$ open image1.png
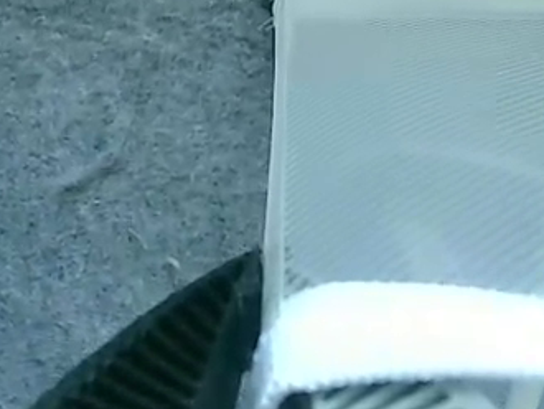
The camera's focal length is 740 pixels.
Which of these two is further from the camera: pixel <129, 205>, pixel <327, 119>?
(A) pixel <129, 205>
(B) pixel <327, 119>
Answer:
(A)
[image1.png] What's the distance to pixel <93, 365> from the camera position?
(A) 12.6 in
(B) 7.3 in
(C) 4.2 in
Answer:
(C)
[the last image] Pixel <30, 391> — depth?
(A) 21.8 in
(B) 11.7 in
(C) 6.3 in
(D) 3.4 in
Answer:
(B)
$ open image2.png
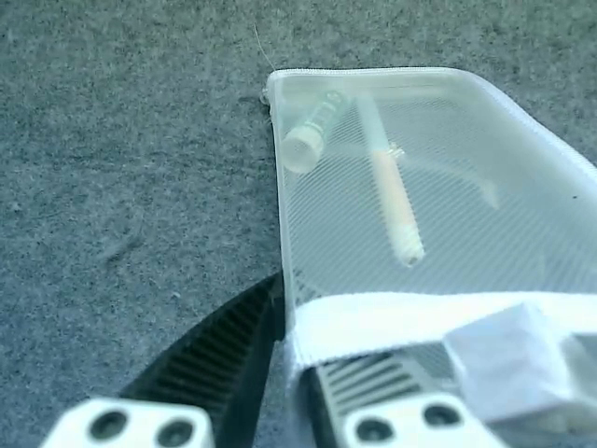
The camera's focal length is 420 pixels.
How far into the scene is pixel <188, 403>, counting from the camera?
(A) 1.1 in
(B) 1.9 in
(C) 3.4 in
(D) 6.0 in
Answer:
(C)
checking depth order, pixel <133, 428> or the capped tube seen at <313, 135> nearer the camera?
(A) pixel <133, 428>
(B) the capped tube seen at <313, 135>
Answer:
(A)
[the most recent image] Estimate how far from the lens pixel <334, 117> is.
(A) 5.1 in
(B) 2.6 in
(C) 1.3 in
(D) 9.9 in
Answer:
(D)
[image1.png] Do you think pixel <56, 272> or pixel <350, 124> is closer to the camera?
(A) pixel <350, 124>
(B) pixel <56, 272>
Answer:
(A)
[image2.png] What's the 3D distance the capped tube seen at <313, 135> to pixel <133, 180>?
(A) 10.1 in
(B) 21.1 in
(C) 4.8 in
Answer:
(C)
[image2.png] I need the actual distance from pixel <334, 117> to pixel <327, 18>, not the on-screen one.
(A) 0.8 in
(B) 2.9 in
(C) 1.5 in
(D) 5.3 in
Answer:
(B)
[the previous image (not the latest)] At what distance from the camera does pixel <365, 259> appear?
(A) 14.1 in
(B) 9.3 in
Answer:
(B)
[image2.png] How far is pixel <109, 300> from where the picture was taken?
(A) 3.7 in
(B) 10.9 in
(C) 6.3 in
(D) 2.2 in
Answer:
(B)
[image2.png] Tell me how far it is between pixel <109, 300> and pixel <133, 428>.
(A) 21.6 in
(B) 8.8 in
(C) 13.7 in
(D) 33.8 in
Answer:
(B)
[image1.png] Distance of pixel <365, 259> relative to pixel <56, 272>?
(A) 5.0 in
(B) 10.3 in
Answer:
(A)
